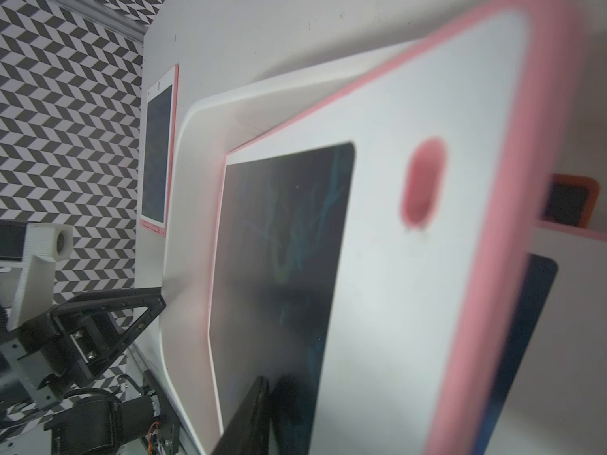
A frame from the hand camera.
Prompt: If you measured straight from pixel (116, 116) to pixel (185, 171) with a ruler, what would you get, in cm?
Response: ~59.0 cm

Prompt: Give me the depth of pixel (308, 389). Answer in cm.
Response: It's about 7.8 cm away.

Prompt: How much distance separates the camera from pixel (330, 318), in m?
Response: Estimated at 0.073 m.

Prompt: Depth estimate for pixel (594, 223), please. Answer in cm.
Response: Estimated at 11.2 cm.

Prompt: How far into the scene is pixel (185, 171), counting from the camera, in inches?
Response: That's 9.3 in.

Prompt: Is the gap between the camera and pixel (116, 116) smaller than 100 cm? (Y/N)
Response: Y.

